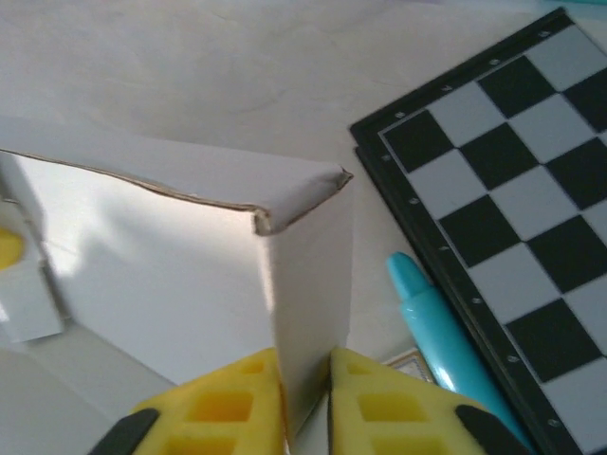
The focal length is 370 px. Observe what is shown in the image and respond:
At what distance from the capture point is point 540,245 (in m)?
0.24

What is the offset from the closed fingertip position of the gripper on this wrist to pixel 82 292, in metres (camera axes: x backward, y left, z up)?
(-0.113, 0.121, 0.000)

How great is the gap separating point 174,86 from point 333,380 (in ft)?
1.32

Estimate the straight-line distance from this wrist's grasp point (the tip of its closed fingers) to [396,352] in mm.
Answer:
215

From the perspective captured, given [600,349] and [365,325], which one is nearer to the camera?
[600,349]

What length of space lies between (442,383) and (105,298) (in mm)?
218

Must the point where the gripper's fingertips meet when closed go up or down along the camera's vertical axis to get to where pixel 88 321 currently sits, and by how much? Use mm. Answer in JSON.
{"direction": "down", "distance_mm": 20}

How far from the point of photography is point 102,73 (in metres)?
0.43

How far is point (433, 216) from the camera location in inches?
10.36

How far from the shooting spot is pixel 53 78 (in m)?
0.45

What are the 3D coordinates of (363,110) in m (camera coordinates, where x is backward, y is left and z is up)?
(-0.341, -0.059, 0.109)

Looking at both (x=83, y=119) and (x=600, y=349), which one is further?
(x=83, y=119)

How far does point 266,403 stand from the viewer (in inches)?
2.59

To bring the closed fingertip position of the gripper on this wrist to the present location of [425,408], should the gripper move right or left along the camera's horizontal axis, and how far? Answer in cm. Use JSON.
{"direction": "right", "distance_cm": 2.0}

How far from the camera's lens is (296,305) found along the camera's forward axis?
0.07 m

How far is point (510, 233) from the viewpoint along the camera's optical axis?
24.8 centimetres

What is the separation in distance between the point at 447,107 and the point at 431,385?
25.6 cm

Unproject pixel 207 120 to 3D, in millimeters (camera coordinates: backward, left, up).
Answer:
(-381, 94, 111)

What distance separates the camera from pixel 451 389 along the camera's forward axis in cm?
24.7

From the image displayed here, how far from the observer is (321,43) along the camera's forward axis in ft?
1.21

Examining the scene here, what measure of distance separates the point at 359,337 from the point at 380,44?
271 mm

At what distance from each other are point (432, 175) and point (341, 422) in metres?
0.24

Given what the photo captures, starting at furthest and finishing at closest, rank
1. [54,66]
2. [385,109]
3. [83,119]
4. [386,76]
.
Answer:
1. [54,66]
2. [83,119]
3. [386,76]
4. [385,109]

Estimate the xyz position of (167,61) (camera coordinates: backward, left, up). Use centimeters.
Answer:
(-41.4, 14.7, 18.8)

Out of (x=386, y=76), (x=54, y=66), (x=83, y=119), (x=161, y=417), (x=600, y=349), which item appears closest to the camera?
(x=161, y=417)

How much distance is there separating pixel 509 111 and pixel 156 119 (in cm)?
33.4
